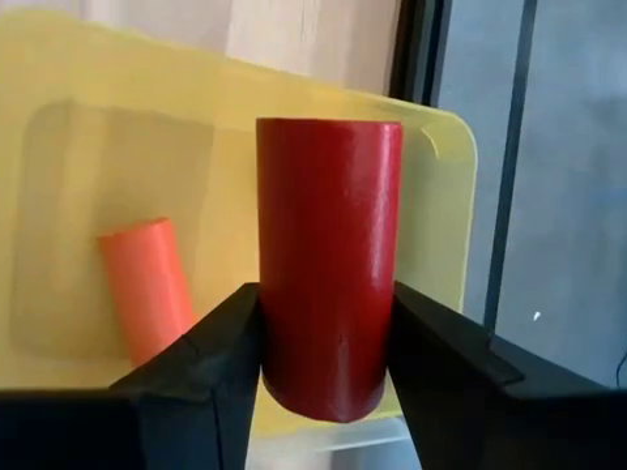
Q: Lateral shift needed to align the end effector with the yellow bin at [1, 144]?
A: My estimate is 11.8 cm to the left.
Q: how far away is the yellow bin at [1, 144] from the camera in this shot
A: Its depth is about 16.5 cm.
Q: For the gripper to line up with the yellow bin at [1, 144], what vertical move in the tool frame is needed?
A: 3.1 cm up in the wrist view.
